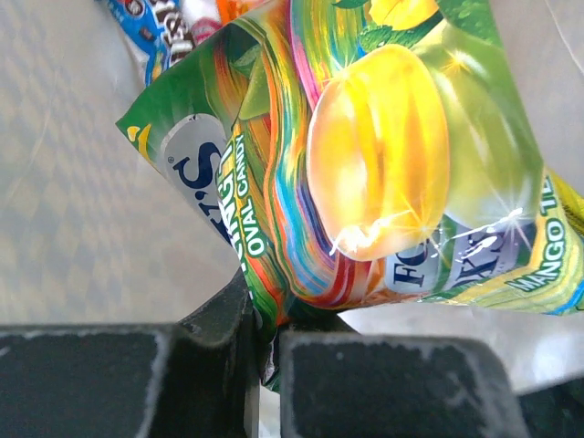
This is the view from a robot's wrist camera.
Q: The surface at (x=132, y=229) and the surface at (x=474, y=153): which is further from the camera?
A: surface at (x=132, y=229)
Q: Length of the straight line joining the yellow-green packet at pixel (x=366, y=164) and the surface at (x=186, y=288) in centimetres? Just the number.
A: 22.9
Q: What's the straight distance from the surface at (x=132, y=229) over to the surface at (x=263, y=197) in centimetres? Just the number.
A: 22.5
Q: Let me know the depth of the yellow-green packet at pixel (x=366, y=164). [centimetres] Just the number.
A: 8.8
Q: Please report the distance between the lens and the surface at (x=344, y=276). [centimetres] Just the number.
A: 9.1
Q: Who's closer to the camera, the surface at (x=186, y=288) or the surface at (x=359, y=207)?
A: surface at (x=359, y=207)
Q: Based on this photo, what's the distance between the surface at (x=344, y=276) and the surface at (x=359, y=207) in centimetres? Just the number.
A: 1.8
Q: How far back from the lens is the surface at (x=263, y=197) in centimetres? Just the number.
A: 9.9
